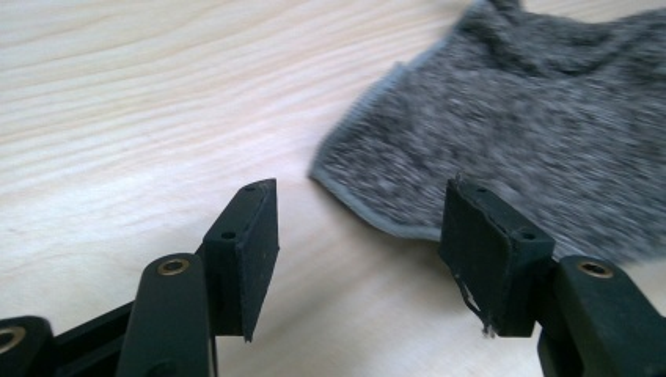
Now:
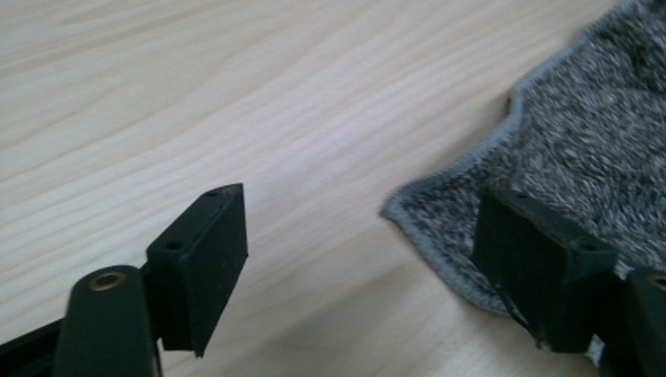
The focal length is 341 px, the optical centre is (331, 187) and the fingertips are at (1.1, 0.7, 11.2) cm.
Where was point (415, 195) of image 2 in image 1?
[330, 153]
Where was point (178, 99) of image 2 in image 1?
[164, 33]
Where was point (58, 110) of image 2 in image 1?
[58, 24]
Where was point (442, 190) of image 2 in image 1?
[348, 141]
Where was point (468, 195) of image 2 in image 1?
[374, 141]
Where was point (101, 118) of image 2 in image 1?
[96, 36]
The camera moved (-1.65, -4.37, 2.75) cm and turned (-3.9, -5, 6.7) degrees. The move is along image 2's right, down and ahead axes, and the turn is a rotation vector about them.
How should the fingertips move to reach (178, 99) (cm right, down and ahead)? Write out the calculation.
In image 1: (164, 33)
Lens distortion: small
Without the rotation = (164, 33) rotated by (3.9, 5, -6.7) degrees = (177, 30)
Parallax in y = 30 − 99 = -69 px
Pixels from centre = 30 − 187 = -157 px
Depth = (focal length × move down − pixels from centre × move ahead) ÷ parallax = (341 × (-4.37) − (-157) × 2.75) ÷ (-69) = (-1490.17 − (-431.75)) ÷ (-69) = -1058.42 ÷ (-69) = 15.3 cm
Right of the camera = (x − centre x) × depth ÷ focal length = (178 − 331) × 15.3 ÷ 341 = -6.9 cm
Down from the camera = (y − centre y) × depth ÷ focal length = (99 − 187) × 15.3 ÷ 341 = -3.9 cm
From the fingertips = (right, down, depth) − fingertips = (-6.9, -3.9, 15.3) − (1.1, 0.7, 11.2) = (-8.0, -4.6, 4.1) cm
Between the fingers? no
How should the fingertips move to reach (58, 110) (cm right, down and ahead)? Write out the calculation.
In image 1: (58, 24)
Lens distortion: small
Without the rotation = (58, 24) rotated by (3.9, 5, -6.7) degrees = (79, 37)
Parallax in y = 37 − 110 = -73 px
Pixels from centre = 37 − 187 = -150 px
Depth = (focal length × move down − pixels from centre × move ahead) ÷ parallax = (341 × (-4.37) − (-150) × 2.75) ÷ (-73) = (-1490.17 − (-412.5)) ÷ (-73) = -1077.67 ÷ (-73) = 14.8 cm
Right of the camera ≈ -12.0 cm
Down from the camera ≈ -3.4 cm
From the fingertips = (right, down, depth) − fingertips = (-12.0, -3.4, 14.8) − (1.1, 0.7, 11.2) = (-13.1, -4.1, 3.6) cm
Between the fingers? no
